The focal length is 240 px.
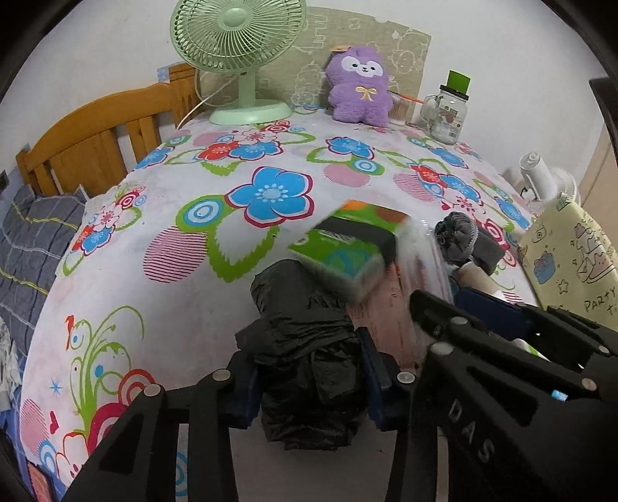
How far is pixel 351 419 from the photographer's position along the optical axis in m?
0.087

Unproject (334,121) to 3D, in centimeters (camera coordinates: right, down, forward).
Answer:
(4.6, -29.6, 40.5)

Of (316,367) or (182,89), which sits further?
(182,89)

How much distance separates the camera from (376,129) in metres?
0.400

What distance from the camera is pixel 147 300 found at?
0.435ft

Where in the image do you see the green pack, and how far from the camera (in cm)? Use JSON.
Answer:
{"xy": [347, 251], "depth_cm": 13.4}

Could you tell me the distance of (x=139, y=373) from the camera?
0.102 m

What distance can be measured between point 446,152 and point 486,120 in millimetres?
355

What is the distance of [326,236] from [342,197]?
93 mm

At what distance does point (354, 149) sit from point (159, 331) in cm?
32.2

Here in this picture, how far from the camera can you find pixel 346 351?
0.311 ft

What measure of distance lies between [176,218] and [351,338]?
179mm

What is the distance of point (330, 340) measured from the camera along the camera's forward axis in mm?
95

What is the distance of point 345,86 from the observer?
0.365 metres

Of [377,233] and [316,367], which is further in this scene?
[377,233]

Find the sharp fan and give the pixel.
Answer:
[236,46]

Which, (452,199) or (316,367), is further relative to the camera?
(452,199)

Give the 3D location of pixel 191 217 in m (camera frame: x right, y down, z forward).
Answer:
(-0.105, -0.046, 0.187)

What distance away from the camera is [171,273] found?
0.488 feet
